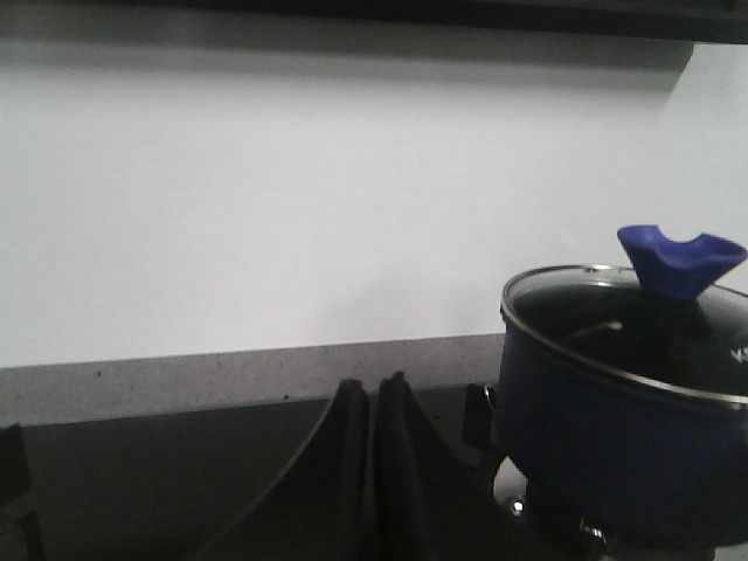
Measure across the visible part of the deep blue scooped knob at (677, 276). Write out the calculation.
Actual span ≈ 3.2 cm
Edges: (674, 299), (683, 242)
Span in the image = √((683 − 674)² + (299 − 242)²) = 58 px
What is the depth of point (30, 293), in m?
0.486
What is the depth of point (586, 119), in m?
0.559
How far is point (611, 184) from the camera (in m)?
0.593
